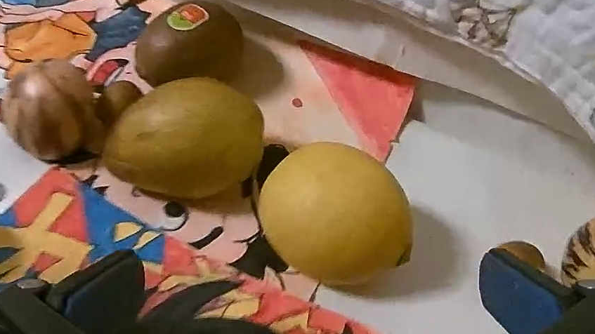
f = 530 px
1. If you measured straight from the striped round fruit at (x=48, y=107) to the green-brown fruit at (x=185, y=137) with a ruler, what would you get? Reply in plain English.
Around 7.2 cm, point to point.
2. Please work out how wide the green-brown fruit at (x=185, y=137) is. Reply in plain English.
Just about 6.5 cm.
3. Given the sticker and the green-brown fruit at (x=185, y=137), return the one farther from the camera. Reply in plain English.
The sticker, it's more distant.
4. Estimate the yellow lemon's real width, not how big it looks in the image. Reply in plain English.
I'd put it at 6.1 cm.
5. Need depth of the striped round fruit at (x=48, y=107) from the camera. Reply in plain English.
It's about 22.3 cm away.
